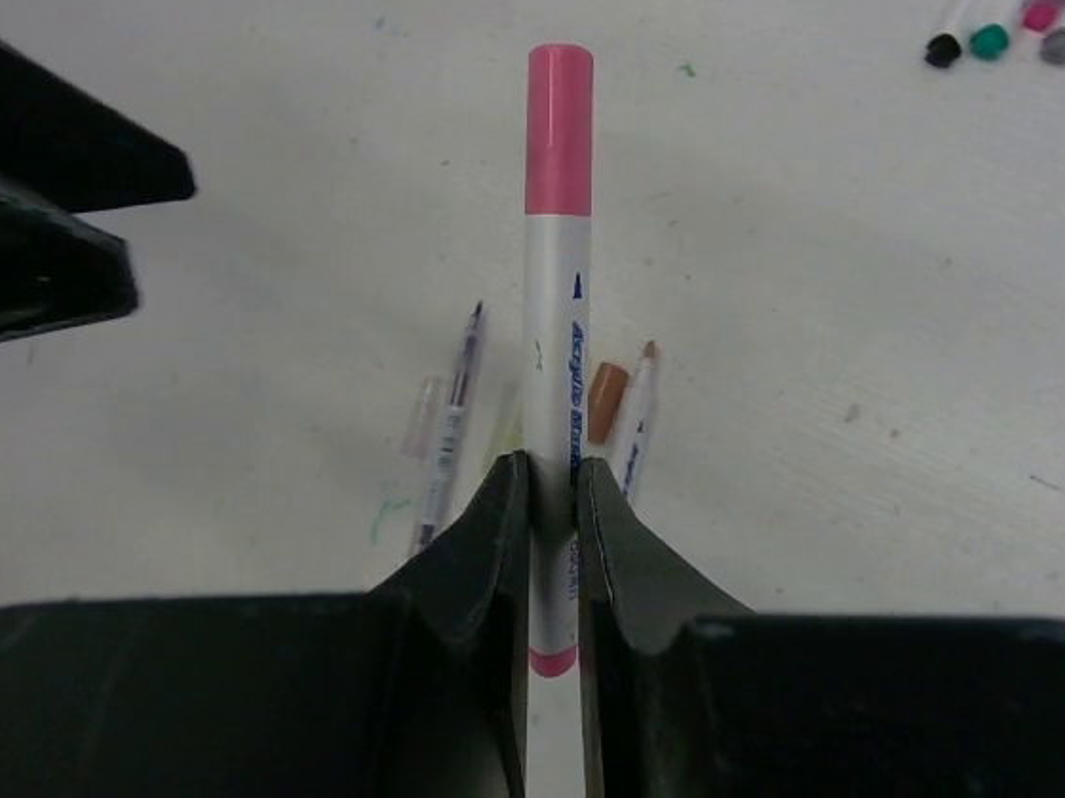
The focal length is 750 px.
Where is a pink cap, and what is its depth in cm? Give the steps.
Pixel: (558, 67)
Opposite edges: (557, 213), (560, 46)
Size in pixels = √((560 − 557)² + (213 − 46)²) = 167 px
Physical size ≈ 2.9 cm
Distance from the camera = focal length × physical size ÷ size in pixels = 750 × 2.9 ÷ 167 = 13.0 cm
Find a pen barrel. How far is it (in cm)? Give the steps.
Pixel: (558, 238)
Opposite edges: (549, 656), (558, 215)
Size in pixels = √((558 − 549)² + (656 − 215)²) = 441 px
Physical size ≈ 8.2 cm
Distance from the camera = focal length × physical size ÷ size in pixels = 750 × 8.2 ÷ 441 = 13.9 cm
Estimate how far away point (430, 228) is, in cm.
33.4
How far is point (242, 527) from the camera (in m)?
0.328
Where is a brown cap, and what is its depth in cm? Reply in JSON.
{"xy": [609, 384], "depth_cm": 28.7}
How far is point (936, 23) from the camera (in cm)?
28.9
